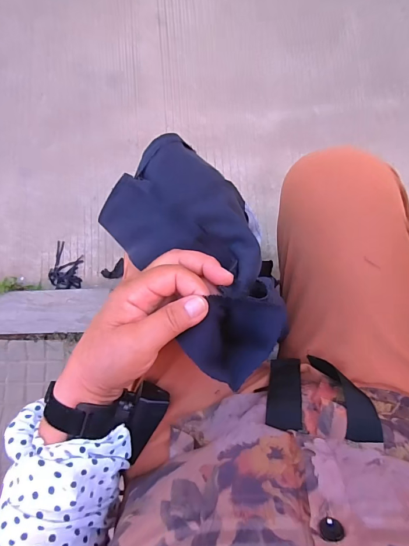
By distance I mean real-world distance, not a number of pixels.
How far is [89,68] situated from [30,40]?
0.226 meters

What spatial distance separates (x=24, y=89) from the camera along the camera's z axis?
3.490ft

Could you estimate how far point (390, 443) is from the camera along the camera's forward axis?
285 mm

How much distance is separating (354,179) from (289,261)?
106mm

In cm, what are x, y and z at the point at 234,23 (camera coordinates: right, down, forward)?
(8.9, -73.9, 102.9)

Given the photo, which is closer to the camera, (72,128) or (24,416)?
(24,416)

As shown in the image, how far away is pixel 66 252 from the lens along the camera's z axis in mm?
977

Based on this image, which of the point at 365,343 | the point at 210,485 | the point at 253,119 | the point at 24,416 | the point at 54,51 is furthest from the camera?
the point at 54,51

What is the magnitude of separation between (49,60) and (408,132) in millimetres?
1078

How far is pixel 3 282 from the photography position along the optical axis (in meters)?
0.898

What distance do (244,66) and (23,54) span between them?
689mm

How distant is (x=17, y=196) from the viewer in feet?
3.324

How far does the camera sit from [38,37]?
108.6 cm

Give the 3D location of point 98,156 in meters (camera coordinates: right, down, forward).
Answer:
(-0.305, -0.333, 0.996)

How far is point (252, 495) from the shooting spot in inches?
8.63

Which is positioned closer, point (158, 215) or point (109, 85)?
point (158, 215)

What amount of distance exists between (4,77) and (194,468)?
4.128ft

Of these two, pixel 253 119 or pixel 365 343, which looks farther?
pixel 253 119

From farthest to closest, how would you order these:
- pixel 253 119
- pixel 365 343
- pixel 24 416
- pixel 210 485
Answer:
pixel 253 119 → pixel 365 343 → pixel 24 416 → pixel 210 485

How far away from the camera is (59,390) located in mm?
282

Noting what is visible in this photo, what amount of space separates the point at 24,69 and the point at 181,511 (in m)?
1.273

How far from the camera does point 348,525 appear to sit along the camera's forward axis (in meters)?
0.192

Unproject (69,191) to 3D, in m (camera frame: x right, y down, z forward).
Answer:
(-0.386, -0.232, 0.991)
